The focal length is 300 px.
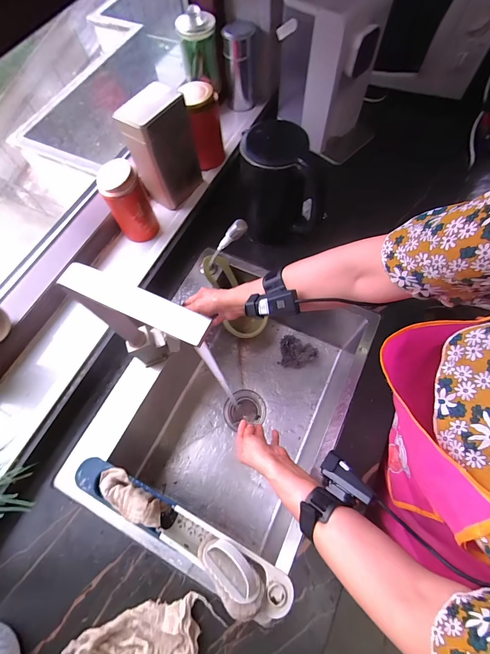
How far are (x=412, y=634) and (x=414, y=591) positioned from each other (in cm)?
3.2

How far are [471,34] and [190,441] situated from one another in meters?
1.248

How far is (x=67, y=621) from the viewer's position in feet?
1.574

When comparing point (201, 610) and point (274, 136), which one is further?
point (274, 136)

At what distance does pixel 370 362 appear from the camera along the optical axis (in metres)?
0.605

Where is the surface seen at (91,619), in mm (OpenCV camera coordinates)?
(-246, 466, 480)

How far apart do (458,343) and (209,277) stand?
53.5 centimetres

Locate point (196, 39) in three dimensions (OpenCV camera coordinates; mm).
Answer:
(-115, -684, 717)

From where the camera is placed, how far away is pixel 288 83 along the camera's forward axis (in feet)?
2.738

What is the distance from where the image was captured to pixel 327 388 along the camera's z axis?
0.800m

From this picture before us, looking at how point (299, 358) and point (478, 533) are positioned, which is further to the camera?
point (299, 358)

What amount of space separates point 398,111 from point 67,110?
90.4 cm

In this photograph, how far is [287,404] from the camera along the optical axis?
2.610 ft

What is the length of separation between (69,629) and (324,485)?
47.0cm

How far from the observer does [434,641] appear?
244 millimetres

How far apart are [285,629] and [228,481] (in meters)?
0.297

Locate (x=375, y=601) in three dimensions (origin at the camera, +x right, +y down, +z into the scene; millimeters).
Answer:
(128, 268, 294)

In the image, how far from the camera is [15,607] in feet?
1.732

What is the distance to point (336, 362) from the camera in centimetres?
82.3

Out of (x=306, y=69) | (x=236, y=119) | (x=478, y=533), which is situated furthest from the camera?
(x=236, y=119)

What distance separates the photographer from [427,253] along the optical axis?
298 millimetres

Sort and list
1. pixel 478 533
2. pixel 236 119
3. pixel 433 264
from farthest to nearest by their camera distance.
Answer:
1. pixel 236 119
2. pixel 433 264
3. pixel 478 533

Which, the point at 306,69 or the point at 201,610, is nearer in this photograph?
the point at 201,610
